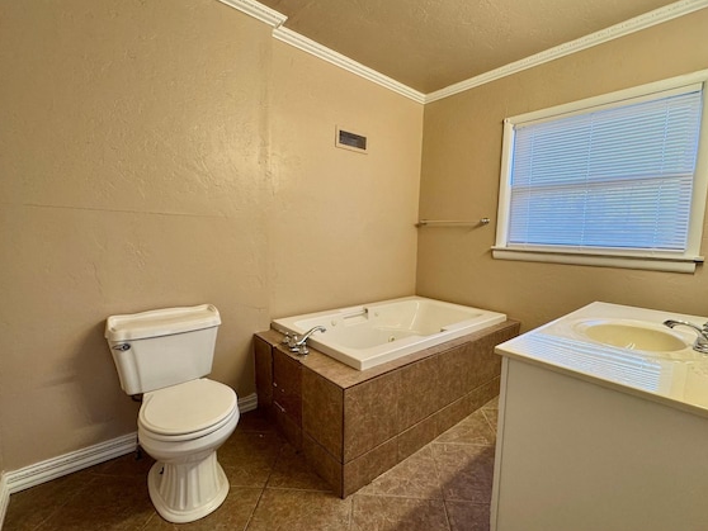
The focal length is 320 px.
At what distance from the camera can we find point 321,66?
2.31 meters

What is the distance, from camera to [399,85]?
2.76 metres

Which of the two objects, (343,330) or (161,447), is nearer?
(161,447)

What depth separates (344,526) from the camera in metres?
1.31

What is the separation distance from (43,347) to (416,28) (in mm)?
2678

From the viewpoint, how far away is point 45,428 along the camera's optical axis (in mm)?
1503

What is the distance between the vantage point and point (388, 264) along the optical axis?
2969mm

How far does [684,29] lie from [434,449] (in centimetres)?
271

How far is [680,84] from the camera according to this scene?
1.73 m

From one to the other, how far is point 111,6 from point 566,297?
308 centimetres

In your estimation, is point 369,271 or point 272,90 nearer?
point 272,90

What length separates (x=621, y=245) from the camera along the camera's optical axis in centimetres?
200

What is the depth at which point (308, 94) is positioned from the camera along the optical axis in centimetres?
226

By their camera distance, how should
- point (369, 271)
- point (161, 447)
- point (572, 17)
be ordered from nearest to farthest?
point (161, 447)
point (572, 17)
point (369, 271)

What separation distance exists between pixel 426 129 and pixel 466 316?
70.1 inches

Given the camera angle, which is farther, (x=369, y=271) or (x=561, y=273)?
(x=369, y=271)

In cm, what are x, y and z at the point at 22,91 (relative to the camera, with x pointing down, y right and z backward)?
(-72, -138, -134)

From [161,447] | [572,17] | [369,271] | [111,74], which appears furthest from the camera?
[369,271]

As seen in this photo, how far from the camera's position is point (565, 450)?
0.95 meters

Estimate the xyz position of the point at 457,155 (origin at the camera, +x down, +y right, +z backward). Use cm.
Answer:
(-98, 92, -280)

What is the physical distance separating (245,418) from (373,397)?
3.39 ft

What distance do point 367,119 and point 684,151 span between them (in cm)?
203

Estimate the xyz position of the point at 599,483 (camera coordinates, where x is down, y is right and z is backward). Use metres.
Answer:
(0.62, 0.69, -0.89)
